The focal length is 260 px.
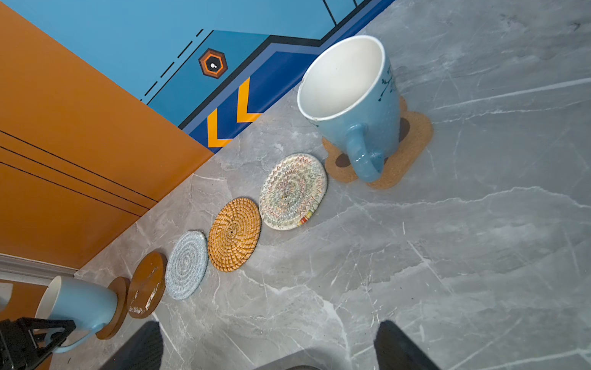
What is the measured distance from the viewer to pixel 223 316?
333 mm

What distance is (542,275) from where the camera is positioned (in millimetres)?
197

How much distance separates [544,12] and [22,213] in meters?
0.913

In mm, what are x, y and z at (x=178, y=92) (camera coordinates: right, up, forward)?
(-204, 151, 432)

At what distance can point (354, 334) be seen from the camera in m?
0.243

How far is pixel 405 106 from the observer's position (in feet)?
1.018

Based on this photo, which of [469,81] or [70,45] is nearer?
[469,81]

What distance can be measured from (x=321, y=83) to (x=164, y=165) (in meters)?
0.418

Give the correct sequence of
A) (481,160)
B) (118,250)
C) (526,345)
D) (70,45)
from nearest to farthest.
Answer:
(526,345) < (481,160) < (70,45) < (118,250)

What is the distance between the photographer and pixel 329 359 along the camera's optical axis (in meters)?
0.245

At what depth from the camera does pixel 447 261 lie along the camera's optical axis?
22.9cm

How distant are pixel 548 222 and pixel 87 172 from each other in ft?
2.230

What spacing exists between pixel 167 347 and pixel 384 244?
346 mm

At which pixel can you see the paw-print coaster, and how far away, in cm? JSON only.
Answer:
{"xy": [410, 144], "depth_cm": 28.5}

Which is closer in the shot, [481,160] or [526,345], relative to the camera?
[526,345]

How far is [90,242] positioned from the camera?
649 mm

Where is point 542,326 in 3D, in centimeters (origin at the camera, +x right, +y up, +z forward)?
(16.4, -8.8, 18.7)

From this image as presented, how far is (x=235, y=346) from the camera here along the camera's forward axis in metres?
0.305
